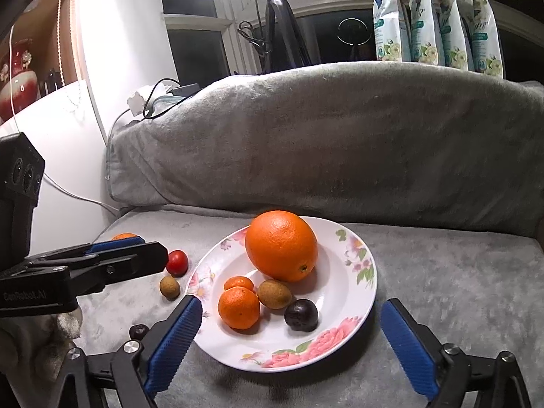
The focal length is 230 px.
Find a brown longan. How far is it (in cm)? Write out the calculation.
Position in the image: (275, 293)
Edge pixels: (263, 304), (284, 284)
Size in pixels = sqrt((284 - 263)**2 + (304 - 284)**2) = 29 px
Real size ~ 2.6 cm
Distance = focal length * real size / size in pixels = 230 * 2.6 / 29 = 20.6 cm
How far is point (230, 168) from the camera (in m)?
0.304
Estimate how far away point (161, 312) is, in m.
0.227
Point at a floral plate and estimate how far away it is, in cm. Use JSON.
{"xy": [348, 295], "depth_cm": 18.7}
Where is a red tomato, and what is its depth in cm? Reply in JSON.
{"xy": [176, 262], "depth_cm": 26.6}
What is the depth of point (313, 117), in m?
0.229
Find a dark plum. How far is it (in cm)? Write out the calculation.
Position in the image: (301, 315)
Edge pixels: (283, 315), (318, 315)
Size in pixels = 318 - 283 = 35 px
Real size ~ 2.8 cm
Distance = focal length * real size / size in pixels = 230 * 2.8 / 35 = 18.4 cm
